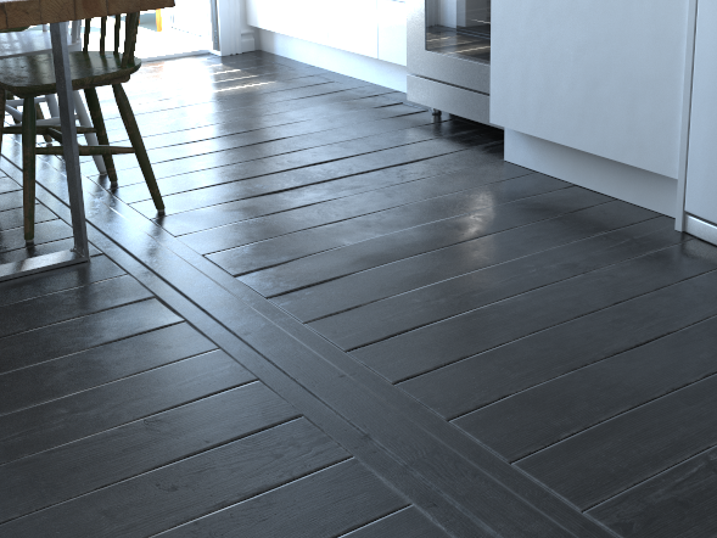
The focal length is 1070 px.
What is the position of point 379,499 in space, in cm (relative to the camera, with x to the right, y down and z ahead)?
(3, 38, 182)

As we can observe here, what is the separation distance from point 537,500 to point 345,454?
35 cm

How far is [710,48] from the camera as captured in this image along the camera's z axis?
8.78 feet

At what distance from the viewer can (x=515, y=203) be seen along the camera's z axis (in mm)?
3165

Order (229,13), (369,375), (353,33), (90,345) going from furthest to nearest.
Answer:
(229,13), (353,33), (90,345), (369,375)

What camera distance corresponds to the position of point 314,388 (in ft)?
7.10

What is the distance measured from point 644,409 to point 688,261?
78 cm

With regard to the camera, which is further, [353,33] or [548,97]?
[353,33]

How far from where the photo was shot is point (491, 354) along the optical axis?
90.2 inches

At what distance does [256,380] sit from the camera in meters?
2.22

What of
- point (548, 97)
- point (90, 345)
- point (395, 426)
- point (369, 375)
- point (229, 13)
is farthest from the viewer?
point (229, 13)

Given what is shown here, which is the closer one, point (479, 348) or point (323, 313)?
point (479, 348)

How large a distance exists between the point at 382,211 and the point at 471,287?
0.61 meters

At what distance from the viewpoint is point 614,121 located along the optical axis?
304cm

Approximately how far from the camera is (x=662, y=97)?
2865 mm

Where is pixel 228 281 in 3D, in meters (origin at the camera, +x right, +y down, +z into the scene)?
(-0.32, 0.03, 2.68)

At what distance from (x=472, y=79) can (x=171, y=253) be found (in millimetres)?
1454

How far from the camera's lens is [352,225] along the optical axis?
9.97 ft

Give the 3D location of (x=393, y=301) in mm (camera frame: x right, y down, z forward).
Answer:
(83, 74, 2557)

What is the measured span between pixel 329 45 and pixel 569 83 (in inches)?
75.2

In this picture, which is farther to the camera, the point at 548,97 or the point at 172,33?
the point at 172,33

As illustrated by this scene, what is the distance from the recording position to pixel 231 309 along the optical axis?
2.52 m

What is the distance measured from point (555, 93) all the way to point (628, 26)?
1.20ft
